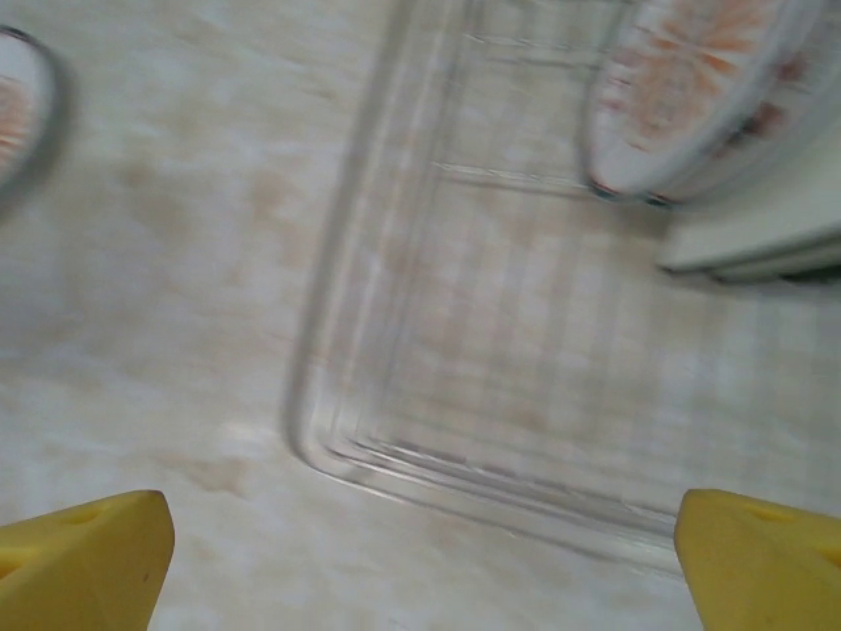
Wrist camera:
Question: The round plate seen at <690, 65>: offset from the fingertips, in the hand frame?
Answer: Right: 148 mm, up: 77 mm, forward: 243 mm

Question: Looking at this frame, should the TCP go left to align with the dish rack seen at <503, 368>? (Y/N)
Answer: N

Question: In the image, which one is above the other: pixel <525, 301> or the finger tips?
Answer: Pixel <525, 301>

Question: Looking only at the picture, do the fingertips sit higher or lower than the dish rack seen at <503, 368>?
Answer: Lower

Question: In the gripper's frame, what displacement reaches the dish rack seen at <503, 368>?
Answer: Right: 56 mm, down: 106 mm, forward: 227 mm

